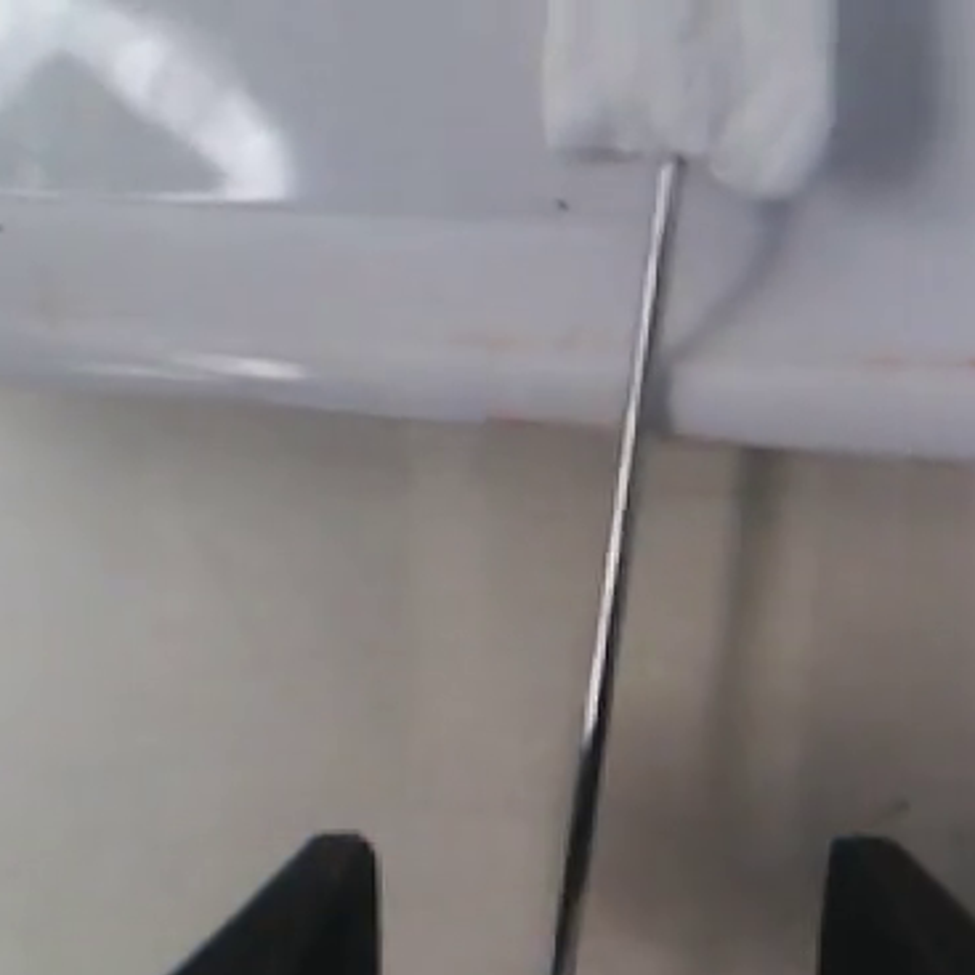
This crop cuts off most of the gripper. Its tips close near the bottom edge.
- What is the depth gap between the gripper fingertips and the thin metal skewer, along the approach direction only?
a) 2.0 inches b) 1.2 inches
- b)
